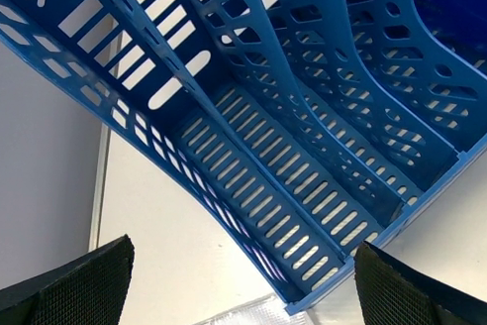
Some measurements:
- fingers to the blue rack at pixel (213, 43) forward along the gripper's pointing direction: 280 millimeters
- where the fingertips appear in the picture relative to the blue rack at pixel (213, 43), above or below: below
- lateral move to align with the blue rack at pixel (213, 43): 41 millimeters to the left
